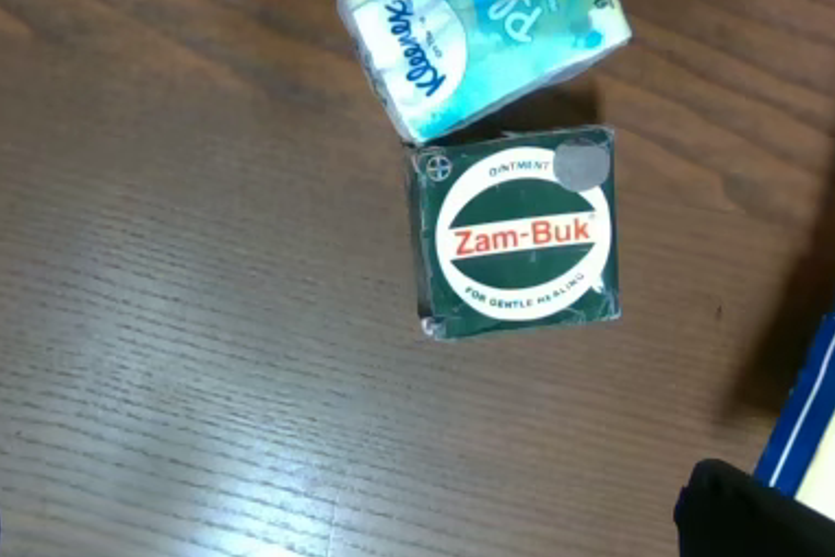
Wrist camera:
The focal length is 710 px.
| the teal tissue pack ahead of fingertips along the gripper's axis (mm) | 141 |
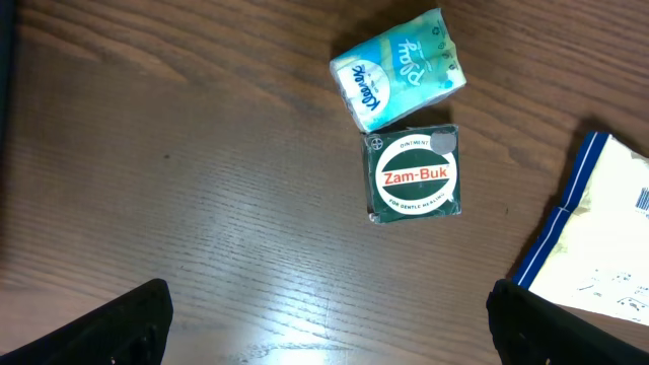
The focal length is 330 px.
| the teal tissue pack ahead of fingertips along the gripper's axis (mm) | 141 |
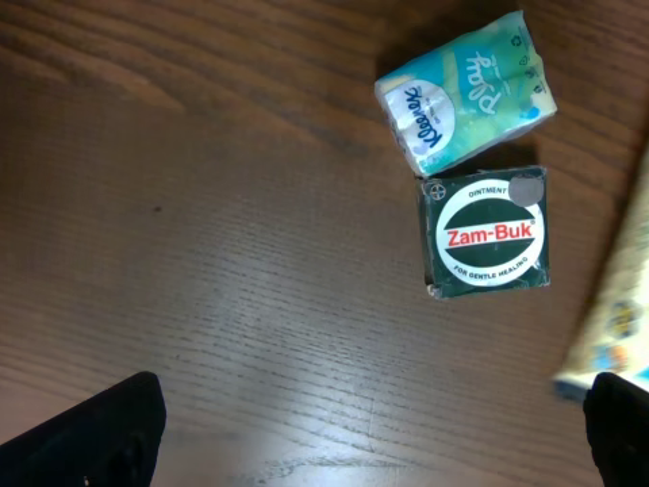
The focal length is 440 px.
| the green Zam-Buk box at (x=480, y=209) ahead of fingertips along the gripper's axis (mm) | 137 |
